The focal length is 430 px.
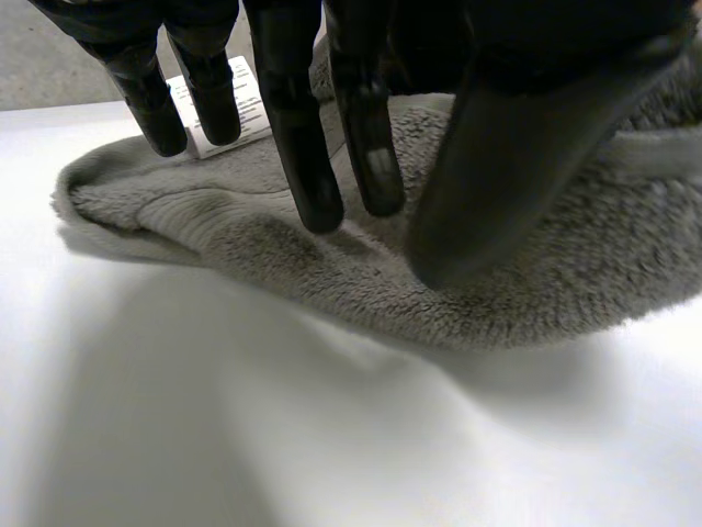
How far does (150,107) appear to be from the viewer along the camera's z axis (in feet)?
0.494

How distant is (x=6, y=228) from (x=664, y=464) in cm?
36.1

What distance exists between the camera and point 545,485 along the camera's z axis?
0.503 ft

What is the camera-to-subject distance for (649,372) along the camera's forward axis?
0.193 m

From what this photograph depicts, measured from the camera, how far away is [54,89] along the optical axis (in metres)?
0.546

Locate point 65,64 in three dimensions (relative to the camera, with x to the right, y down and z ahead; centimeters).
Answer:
(-36.5, -25.8, 54.2)

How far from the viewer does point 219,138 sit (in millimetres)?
177

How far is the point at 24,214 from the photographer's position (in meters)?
0.276

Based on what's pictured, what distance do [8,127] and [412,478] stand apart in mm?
522

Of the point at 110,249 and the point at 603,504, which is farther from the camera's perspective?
the point at 110,249

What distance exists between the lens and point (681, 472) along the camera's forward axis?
160mm

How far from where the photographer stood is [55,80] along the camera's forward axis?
543mm

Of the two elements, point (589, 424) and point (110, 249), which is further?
point (110, 249)

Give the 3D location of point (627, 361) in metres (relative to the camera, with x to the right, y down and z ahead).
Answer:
(0.128, 0.044, 0.197)

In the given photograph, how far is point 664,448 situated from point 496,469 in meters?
0.070

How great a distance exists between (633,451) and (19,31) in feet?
2.298

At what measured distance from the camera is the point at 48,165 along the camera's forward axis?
339mm

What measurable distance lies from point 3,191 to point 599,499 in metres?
0.390

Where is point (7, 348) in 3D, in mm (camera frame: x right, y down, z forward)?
(-155, 37, 191)

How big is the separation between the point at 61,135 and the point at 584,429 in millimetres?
470
